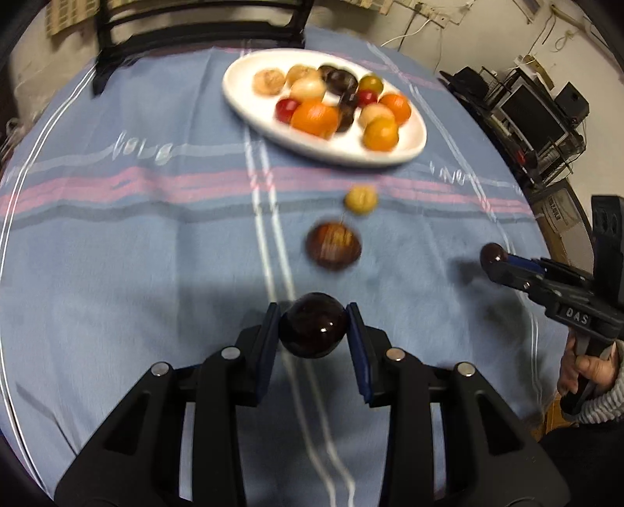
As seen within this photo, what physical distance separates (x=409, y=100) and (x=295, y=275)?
372mm

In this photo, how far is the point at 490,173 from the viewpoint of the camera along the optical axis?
324 mm

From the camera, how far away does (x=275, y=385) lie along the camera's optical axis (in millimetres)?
132

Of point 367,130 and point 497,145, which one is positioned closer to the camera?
point 367,130

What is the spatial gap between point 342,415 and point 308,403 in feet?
0.086

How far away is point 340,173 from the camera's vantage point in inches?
8.75

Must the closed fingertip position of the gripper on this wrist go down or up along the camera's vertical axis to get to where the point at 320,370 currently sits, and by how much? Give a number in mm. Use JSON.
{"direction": "down", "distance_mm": 47}

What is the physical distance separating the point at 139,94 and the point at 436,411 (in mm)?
465

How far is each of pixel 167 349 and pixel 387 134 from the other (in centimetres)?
26.1

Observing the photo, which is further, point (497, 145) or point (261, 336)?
point (497, 145)

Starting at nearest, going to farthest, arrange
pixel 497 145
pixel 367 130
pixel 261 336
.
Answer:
pixel 261 336, pixel 367 130, pixel 497 145

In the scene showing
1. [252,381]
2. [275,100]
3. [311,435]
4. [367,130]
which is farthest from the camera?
[275,100]

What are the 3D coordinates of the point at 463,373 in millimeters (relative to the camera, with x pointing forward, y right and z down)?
(58, 49, 41)

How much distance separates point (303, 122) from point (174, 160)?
0.120 metres

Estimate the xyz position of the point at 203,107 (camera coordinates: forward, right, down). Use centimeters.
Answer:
(21.2, -11.9, -15.5)

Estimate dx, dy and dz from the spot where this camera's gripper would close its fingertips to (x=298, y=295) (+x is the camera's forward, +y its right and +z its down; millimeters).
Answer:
(34, -9, -1)

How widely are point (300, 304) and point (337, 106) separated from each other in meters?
0.217

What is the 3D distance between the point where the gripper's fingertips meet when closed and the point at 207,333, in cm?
6.9

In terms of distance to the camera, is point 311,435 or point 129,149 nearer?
point 311,435

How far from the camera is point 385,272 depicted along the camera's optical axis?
0.192 meters

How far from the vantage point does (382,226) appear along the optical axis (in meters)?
0.210

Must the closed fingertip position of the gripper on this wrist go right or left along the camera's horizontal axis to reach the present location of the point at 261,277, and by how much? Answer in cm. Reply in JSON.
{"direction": "left", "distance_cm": 3.5}

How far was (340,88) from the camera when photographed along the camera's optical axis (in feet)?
0.870

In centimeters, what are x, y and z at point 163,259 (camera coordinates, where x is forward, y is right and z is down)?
(14.3, -10.3, 0.8)

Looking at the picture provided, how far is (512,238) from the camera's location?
0.266 meters

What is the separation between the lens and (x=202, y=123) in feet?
0.668

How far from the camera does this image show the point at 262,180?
194 mm
